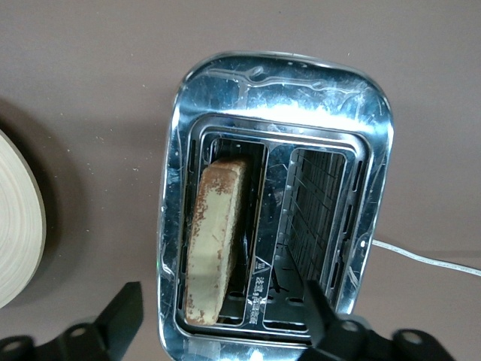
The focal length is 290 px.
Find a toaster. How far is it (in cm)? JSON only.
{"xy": [310, 118], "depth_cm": 18.3}
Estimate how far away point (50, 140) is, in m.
0.362
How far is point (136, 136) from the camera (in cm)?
36.2
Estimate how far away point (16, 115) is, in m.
0.354
